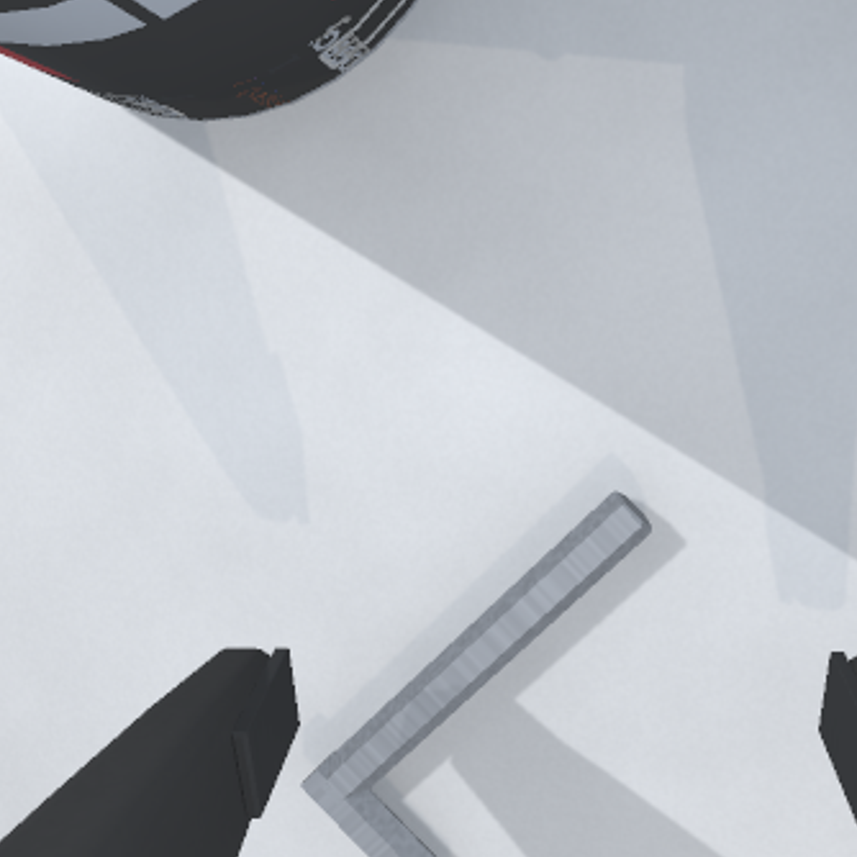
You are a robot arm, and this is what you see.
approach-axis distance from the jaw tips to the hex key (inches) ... 0.4
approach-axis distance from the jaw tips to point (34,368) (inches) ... 1.3
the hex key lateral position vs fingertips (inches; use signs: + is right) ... -0.5
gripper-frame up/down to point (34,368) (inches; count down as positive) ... -1.0
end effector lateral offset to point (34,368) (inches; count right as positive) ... -2.7
